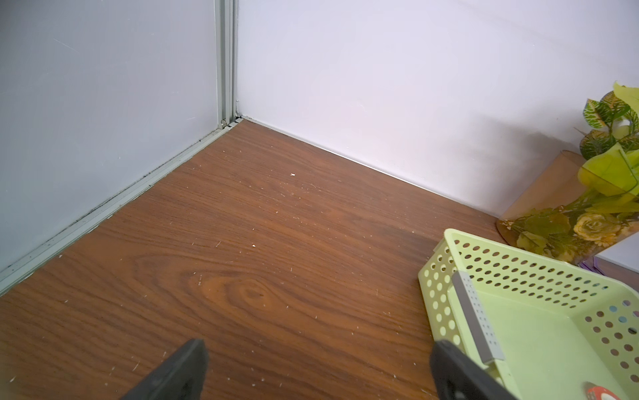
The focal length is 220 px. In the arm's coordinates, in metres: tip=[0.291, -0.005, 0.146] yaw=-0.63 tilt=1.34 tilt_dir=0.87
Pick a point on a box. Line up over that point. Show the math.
Box: pixel (485, 277)
Going straight down, the gripper lands: below the image
Gap right in the image ≈ 0.281 m
Gap up in the image ≈ 0.156 m
Image right, in the arm's axes = (cos(yaw), sin(yaw)) = (cos(-0.63), sin(-0.63)) = (0.808, -0.589)
Image up, in the arm's axes = (-sin(yaw), cos(yaw)) = (0.589, 0.808)
Move = gap right × image right + gap up × image up = 0.281 × (0.808, -0.589) + 0.156 × (0.589, 0.808) = (0.319, -0.039) m
New position = tip + move = (0.291, -0.005) + (0.319, -0.039) = (0.610, -0.044) m
Distance to move = √(0.319² + (-0.039)²) = 0.321 m
Lined up to begin with (within 0.02 m)? 0.321 ≥ 0.02, so no
